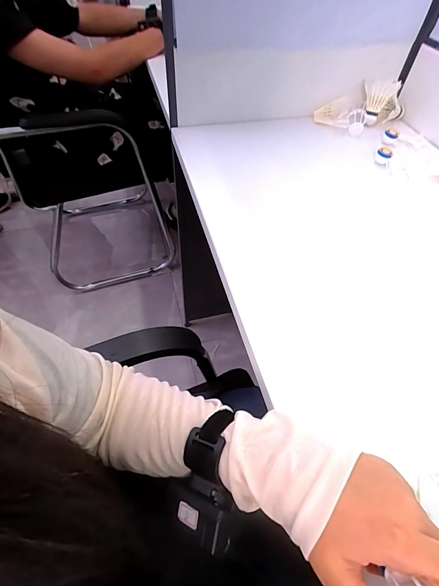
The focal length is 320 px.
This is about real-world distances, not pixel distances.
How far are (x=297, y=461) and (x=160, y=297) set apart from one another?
3.960ft

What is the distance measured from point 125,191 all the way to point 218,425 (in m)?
1.52

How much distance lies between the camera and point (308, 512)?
0.712 ft

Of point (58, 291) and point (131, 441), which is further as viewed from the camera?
point (58, 291)

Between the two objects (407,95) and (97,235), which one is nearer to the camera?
(407,95)

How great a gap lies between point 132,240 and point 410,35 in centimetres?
132.0

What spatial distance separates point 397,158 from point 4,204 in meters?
1.90

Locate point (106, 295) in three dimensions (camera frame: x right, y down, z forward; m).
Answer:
(-0.482, 0.012, 1.353)

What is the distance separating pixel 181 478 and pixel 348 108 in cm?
74.9

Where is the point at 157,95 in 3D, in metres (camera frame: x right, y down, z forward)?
(-0.225, -0.715, 1.150)

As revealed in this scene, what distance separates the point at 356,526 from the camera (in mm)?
199

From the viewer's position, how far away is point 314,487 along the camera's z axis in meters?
0.22

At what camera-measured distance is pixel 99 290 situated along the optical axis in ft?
4.40

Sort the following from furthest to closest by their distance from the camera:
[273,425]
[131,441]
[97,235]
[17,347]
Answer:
1. [97,235]
2. [131,441]
3. [273,425]
4. [17,347]

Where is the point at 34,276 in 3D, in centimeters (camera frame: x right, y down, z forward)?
(-78.5, -7.1, 134.8)

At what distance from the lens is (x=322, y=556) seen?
208 mm

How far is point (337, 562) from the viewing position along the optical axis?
0.20 metres

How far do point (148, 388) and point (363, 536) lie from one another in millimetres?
216

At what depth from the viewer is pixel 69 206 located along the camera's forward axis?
164.2cm

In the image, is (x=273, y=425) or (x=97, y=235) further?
(x=97, y=235)

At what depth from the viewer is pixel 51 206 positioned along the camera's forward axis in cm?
106.0

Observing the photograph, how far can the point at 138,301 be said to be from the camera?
1381mm

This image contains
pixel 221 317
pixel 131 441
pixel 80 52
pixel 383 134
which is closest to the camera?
pixel 131 441
